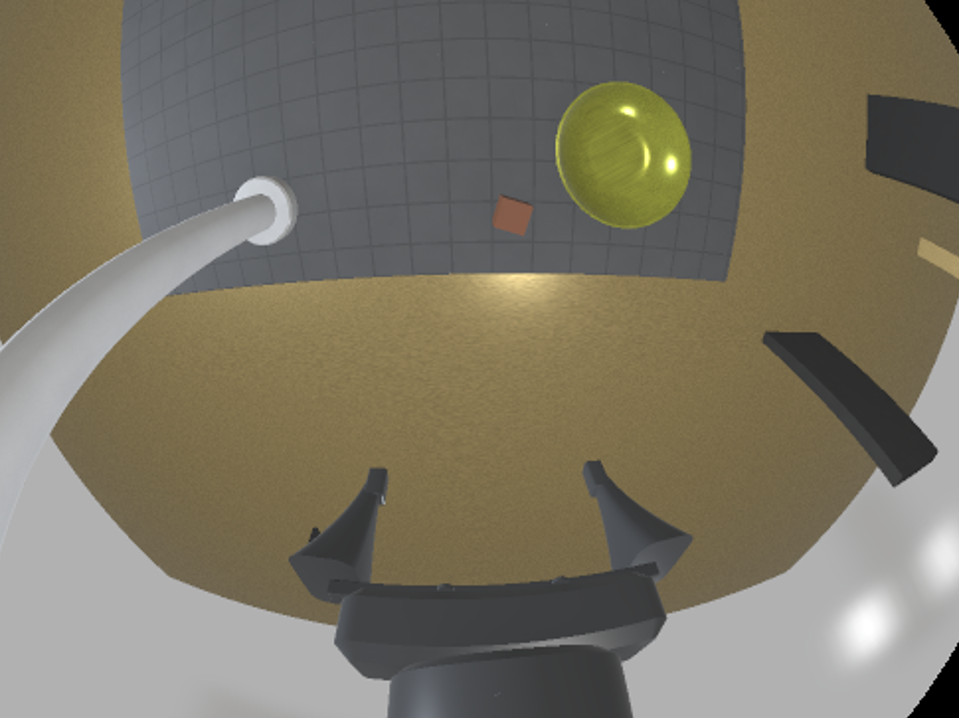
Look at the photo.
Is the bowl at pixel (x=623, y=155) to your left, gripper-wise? no
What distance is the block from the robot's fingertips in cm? 30.7 cm
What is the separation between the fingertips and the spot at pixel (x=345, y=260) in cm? 37.3 cm
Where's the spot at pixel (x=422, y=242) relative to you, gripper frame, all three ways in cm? left by 5.0 cm / up by 3.1 cm / forward by 33.5 cm
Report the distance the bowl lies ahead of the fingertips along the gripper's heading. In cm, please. 31.5 cm
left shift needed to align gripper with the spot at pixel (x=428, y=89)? yes
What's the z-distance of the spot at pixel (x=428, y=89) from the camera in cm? 34.2 cm
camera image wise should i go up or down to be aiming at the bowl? up
